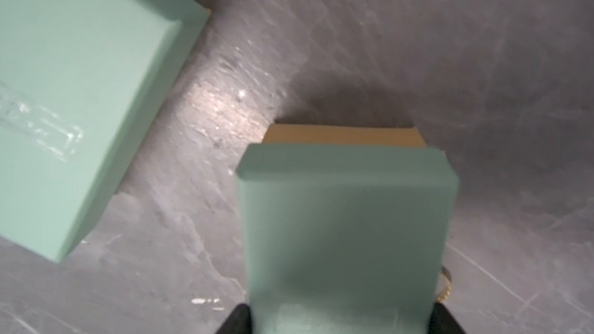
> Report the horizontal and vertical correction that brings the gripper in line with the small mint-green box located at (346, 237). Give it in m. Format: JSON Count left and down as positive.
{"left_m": -0.004, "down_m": -0.032}
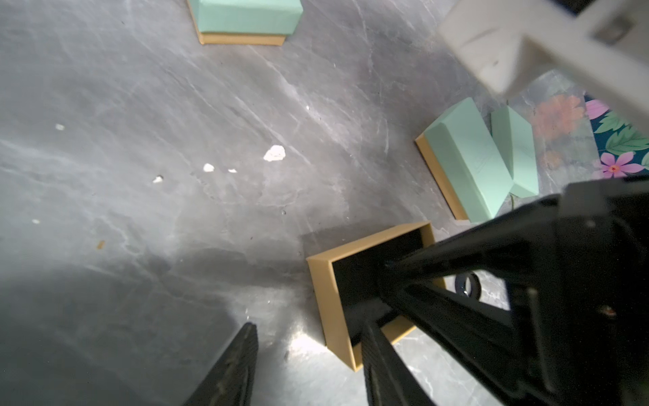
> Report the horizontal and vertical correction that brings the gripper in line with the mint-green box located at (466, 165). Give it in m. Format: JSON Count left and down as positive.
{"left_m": -0.112, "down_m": -0.037}
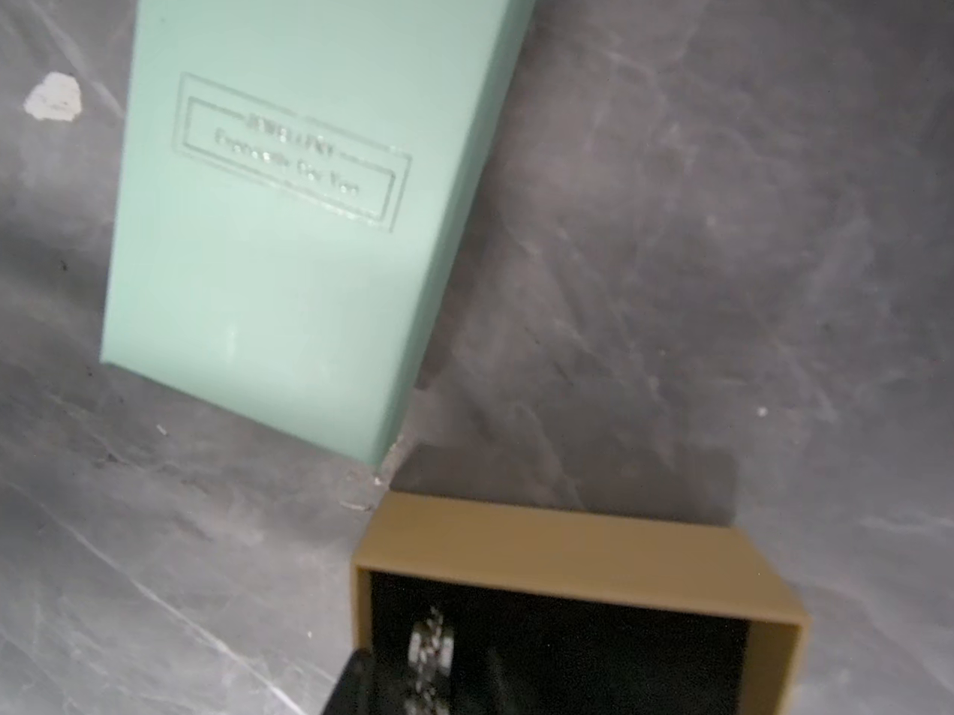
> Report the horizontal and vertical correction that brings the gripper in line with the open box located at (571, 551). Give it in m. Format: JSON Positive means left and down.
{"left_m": -0.029, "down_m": -0.020}
